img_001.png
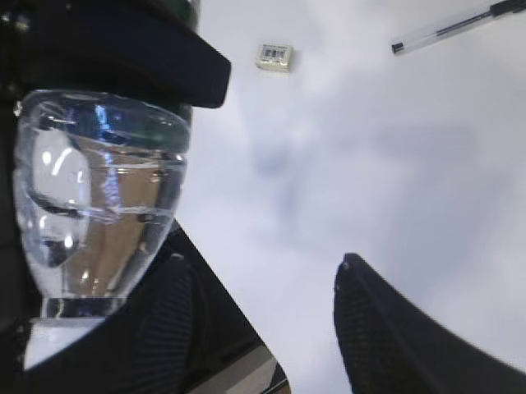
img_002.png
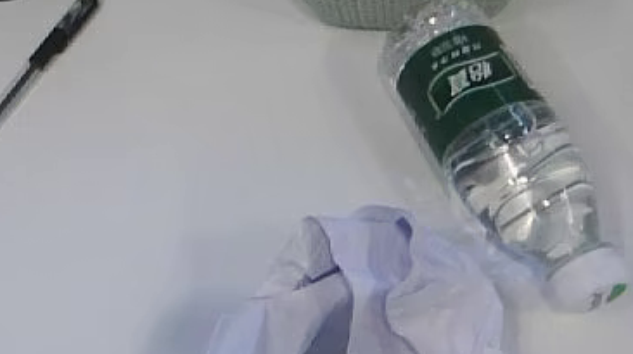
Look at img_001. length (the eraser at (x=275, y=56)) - 3.5cm
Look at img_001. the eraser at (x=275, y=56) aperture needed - 2.5cm
